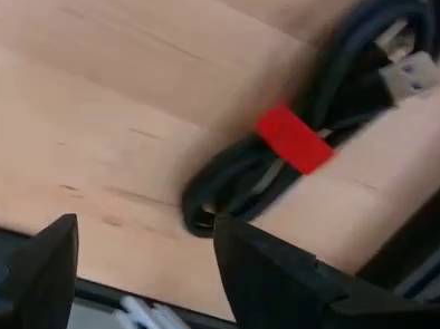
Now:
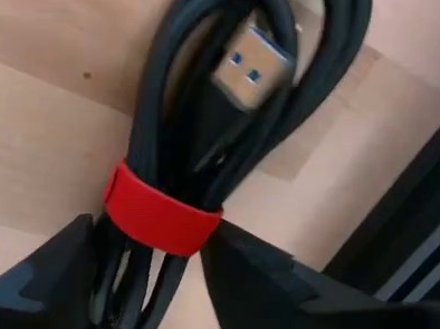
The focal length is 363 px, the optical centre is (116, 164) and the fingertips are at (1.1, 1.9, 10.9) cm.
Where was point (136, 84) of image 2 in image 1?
[320, 24]
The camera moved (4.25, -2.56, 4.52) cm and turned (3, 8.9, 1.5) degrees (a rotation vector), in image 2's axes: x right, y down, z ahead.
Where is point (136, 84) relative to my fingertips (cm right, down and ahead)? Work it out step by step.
Same point in image 1: (320, 24)
Lens distortion: small
Without the rotation = (320, 24) rotated by (-3, -8.9, -1.5) degrees = (245, 50)
Shift in x = 245 - 136 = 109 px
Pixels from centre = 245 - 116 = 129 px
Depth = (focal length · move right - pixels from centre · move ahead) / shift = (363 · 4.25 - 129 · 4.52) / 109 = (1542.75 - 583.08) / 109 = 959.67 / 109 = 8.8 cm
Right of the camera = (x - centre x) · depth / focal length = (136 - 116) · 8.8 / 363 = 0.5 cm
Down from the camera = (y - centre y) · depth / focal length = (84 - 164) · 8.8 / 363 = -1.9 cm
From the fingertips = (right, down, depth) - fingertips = (0.5, -1.9, 8.8) - (1.1, 1.9, 10.9) = (-0.6, -3.8, -2.1) cm
Between the fingers? no
